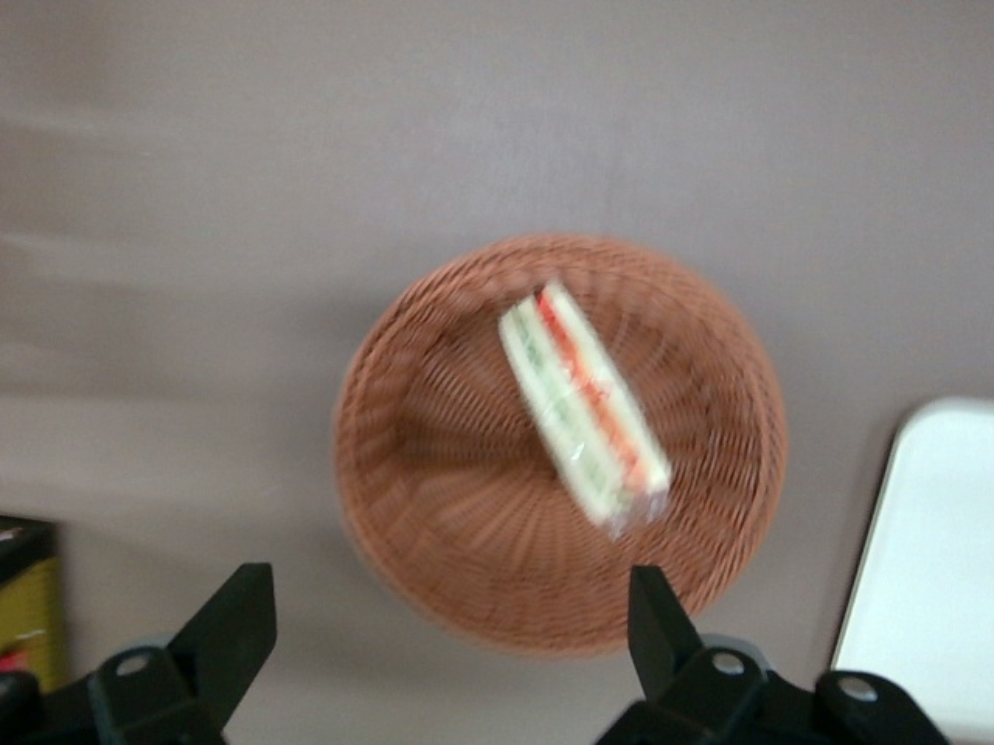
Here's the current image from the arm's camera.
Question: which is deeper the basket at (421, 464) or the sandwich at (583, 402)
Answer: the basket

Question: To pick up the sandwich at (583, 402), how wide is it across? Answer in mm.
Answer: ~58 mm

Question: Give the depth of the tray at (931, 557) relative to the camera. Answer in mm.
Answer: ~453 mm

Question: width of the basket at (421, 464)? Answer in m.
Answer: ~0.290 m

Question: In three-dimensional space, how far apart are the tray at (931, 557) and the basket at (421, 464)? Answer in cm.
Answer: ~39.1 cm

